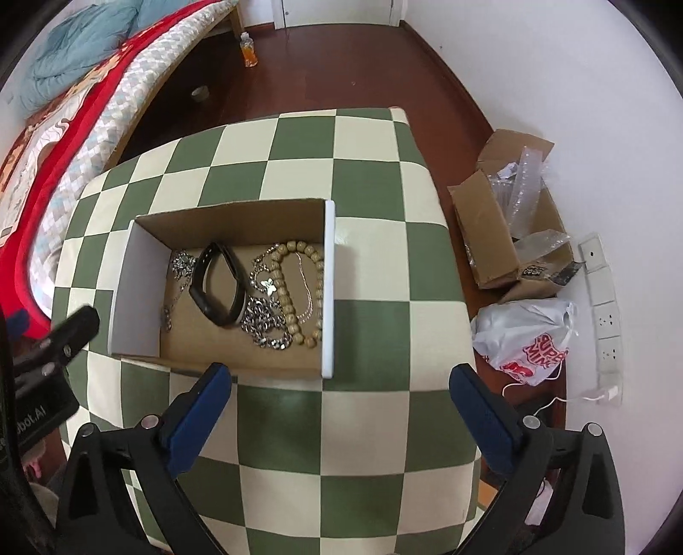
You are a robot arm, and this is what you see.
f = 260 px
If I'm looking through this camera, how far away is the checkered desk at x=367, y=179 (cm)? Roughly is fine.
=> Looks like 27 cm.
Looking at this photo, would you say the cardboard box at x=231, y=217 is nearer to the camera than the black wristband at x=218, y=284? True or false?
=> true
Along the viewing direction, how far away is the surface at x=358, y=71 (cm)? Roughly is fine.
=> It's roughly 98 cm from the lens.
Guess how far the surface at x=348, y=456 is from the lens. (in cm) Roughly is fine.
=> Its depth is about 20 cm.
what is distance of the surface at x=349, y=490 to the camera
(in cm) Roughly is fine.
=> Around 19 cm.
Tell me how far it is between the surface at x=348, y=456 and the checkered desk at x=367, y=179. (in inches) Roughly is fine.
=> I get 11 in.
